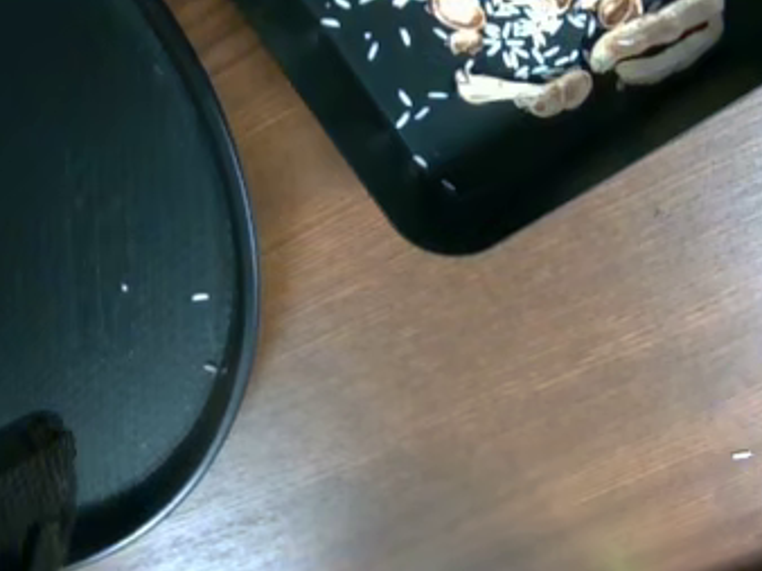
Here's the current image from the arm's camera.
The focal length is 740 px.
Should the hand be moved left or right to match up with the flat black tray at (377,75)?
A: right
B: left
B
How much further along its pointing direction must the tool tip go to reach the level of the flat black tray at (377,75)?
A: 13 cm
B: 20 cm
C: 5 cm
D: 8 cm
B
